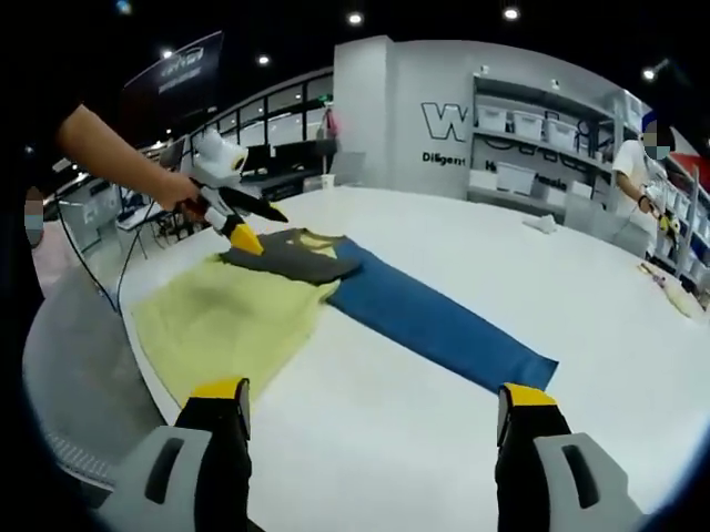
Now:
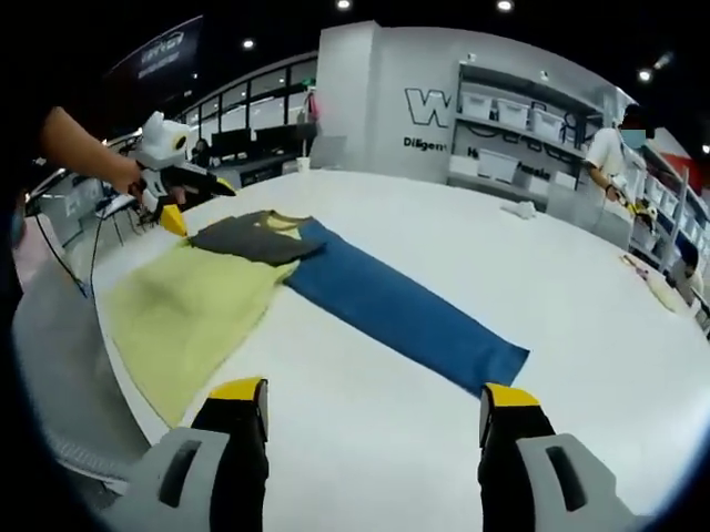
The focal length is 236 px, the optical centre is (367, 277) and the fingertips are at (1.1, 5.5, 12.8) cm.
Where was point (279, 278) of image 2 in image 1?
[322, 297]
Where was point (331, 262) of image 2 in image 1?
[370, 281]
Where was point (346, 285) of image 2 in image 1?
[388, 304]
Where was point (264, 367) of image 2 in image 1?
[306, 381]
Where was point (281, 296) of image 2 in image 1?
[326, 315]
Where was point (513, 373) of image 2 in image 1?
[543, 383]
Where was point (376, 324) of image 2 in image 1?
[418, 340]
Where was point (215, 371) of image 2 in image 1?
[265, 385]
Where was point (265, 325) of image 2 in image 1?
[313, 343]
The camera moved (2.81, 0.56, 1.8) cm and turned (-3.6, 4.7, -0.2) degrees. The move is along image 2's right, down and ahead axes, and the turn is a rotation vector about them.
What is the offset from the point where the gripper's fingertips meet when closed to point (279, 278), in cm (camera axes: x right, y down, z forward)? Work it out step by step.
In image 1: (322, 297)
Lens distortion: too large to triangulate
Depth: about 30.0 cm
Right of the camera: about -11.9 cm
Down from the camera: about 0.2 cm
From the fingertips = (right, down, depth) - fingertips = (-11.9, 0.2, 30.0) - (1.1, 5.5, 12.8) = (-13.0, -5.3, 17.2) cm
If I closed now, would that point be between the fingertips? no
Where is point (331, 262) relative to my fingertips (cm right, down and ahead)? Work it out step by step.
In image 1: (370, 281)
Lens distortion: small
Corrected for the turn = (370, 281) rotated by (3.6, -4.7, 0.2) degrees = (351, 266)
Shift in x = 351 - 331 = 20 px
Pixels from centre = 351 - 367 = -16 px
Depth = (focal length * move right - pixels from centre * move ahead) / shift = (236 * 2.81 - (-16) * 1.8) / 20 = (663.16 - (-28.8)) / 20 = 691.96 / 20 = 34.6 cm
Right of the camera: about -5.5 cm
Down from the camera: about -2.3 cm
From the fingertips = (right, down, depth) - fingertips = (-5.5, -2.3, 34.6) - (1.1, 5.5, 12.8) = (-6.6, -7.8, 21.8) cm
If I closed now, would that point be between the fingertips? no
